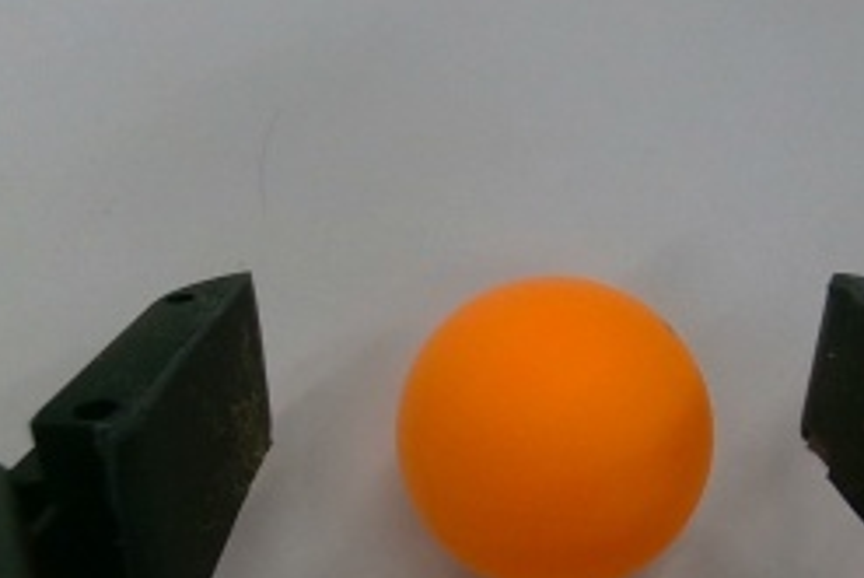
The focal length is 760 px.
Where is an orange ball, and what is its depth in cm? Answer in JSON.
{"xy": [554, 415], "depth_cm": 8.3}
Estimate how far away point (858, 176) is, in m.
0.143
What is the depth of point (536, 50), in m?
0.146
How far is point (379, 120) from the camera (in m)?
0.137
